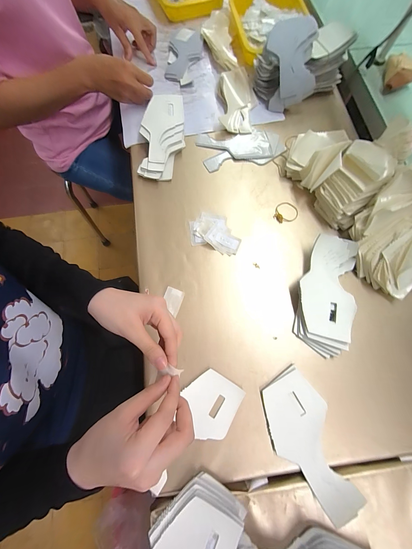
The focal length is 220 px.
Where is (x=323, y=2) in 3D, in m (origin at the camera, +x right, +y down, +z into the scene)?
(0.393, -0.924, 0.772)

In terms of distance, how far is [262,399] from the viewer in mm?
353

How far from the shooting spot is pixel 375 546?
302 millimetres

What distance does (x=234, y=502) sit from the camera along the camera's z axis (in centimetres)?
29.4

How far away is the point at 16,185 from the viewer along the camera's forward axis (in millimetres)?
1263

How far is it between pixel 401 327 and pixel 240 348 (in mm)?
288

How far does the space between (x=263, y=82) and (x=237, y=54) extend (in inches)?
5.84

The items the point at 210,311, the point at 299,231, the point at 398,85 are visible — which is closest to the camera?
the point at 210,311

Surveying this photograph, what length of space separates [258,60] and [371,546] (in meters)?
0.862

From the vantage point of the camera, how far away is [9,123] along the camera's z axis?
47.7 cm

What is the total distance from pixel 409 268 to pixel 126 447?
46.5cm

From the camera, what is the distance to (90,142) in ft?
2.080

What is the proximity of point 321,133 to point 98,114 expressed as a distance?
58.5 cm

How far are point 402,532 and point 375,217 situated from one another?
45.3 cm

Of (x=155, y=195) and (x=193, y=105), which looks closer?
(x=155, y=195)

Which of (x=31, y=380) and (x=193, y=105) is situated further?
(x=193, y=105)

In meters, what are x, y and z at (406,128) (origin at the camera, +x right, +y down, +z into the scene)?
(0.355, -0.260, 0.414)

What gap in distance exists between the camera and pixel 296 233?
0.445 metres

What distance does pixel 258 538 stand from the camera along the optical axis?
0.297 meters

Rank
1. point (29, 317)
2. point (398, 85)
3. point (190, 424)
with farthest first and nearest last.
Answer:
point (398, 85)
point (29, 317)
point (190, 424)

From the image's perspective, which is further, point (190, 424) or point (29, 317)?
point (29, 317)

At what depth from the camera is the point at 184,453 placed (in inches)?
12.73

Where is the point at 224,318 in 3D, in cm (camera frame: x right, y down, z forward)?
(3.1, 7.9, 39.2)
